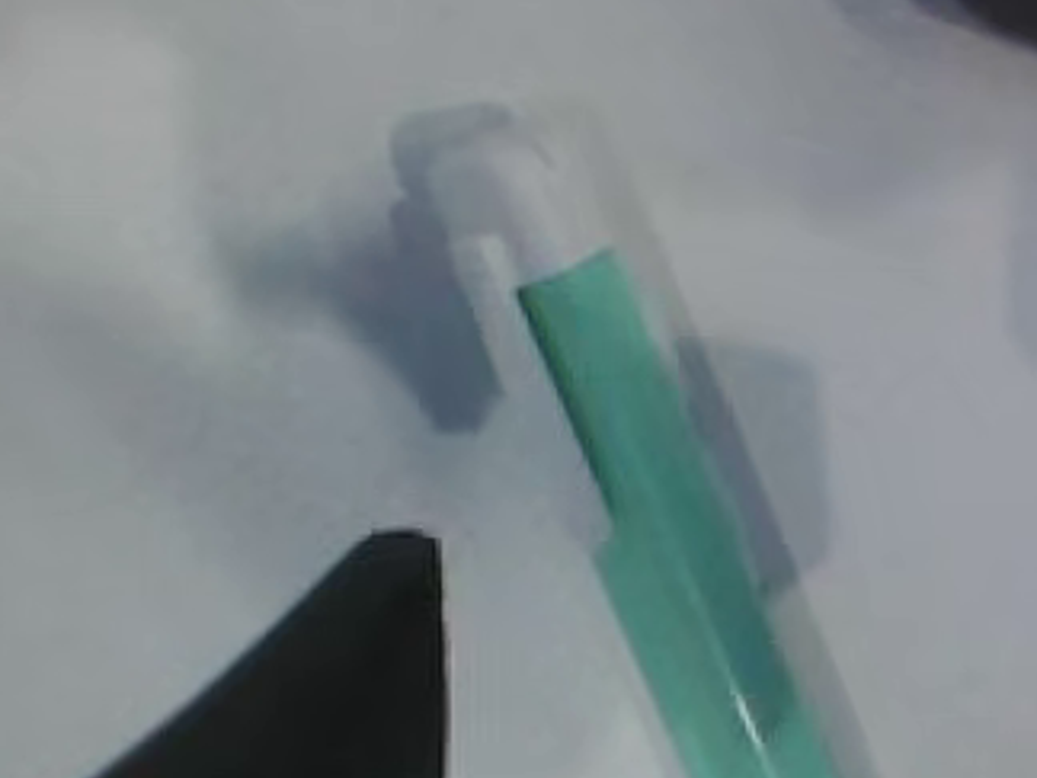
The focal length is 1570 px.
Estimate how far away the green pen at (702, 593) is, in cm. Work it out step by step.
Physical span ≈ 1.3 cm
Edges: (624, 626), (751, 573)
Span in the image = √((751 − 624)² + (626 − 573)²) = 138 px
Depth = focal length × physical span ÷ span in the image = 1570 × 1.3 ÷ 138 = 14.8 cm
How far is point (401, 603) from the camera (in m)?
0.104
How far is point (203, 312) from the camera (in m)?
0.143
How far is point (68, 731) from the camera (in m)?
0.148
